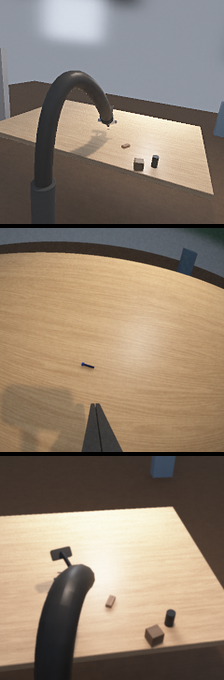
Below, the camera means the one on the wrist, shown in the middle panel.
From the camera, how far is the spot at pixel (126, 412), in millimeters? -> 157 mm.
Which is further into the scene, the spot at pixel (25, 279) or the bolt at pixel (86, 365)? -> The spot at pixel (25, 279).
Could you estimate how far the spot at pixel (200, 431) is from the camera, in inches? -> 5.8 in.
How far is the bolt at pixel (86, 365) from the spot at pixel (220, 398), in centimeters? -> 20.9 cm.
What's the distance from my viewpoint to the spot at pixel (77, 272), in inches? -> 14.7 in.
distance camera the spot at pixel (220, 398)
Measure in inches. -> 7.1 in.
